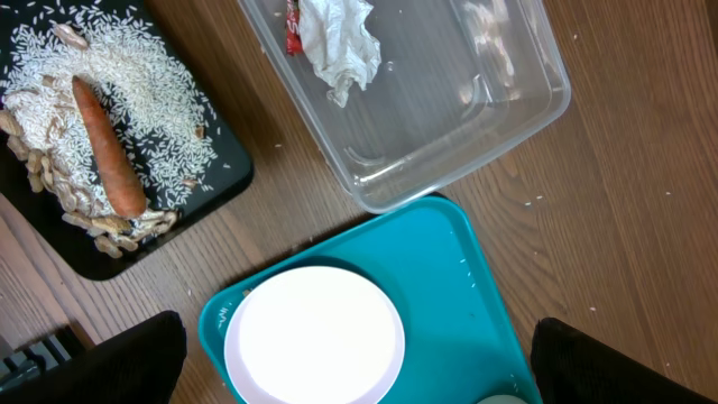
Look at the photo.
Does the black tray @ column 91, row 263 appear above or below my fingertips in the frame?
The black tray @ column 91, row 263 appears above the fingertips in the frame.
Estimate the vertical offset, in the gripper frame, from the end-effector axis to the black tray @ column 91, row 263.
You'd move 12.6 cm down.
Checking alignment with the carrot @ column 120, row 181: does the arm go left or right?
Left!
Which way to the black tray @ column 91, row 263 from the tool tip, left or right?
Left, as far as I can tell.
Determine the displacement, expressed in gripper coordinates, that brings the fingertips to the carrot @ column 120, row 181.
Shift 20.7 cm left, 4.8 cm down and 21.7 cm forward.
